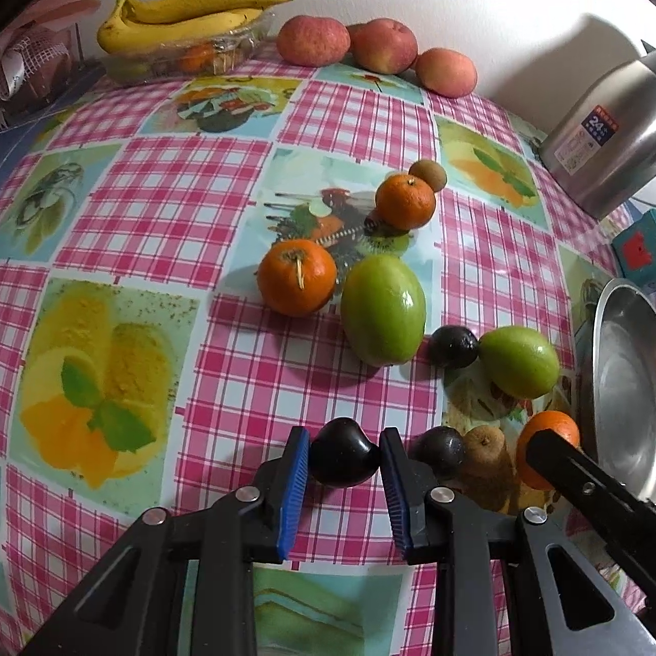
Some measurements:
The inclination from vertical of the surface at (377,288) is 71 degrees.
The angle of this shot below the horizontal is 69 degrees.
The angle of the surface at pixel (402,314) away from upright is 74 degrees.
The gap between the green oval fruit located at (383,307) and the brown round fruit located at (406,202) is 4 centimeters.
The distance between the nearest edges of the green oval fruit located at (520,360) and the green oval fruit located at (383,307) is 4 centimeters.
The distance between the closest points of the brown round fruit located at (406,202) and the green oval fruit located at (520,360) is 7 centimeters.
